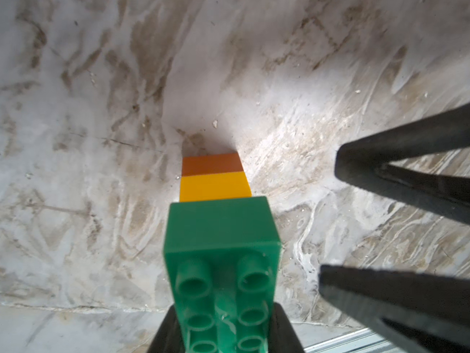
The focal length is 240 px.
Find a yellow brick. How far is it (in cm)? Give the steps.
Position in the image: (227, 185)
Edge pixels: (180, 189), (248, 184)
Size in the image = sqrt((248 - 180)**2 + (189 - 184)**2) = 68 px
Physical size ~ 3.1 cm
Depth = focal length * physical size / size in the image = 240 * 3.1 / 68 = 10.9 cm
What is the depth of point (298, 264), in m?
0.195
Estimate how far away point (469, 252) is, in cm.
21.2
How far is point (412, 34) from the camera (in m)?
0.116
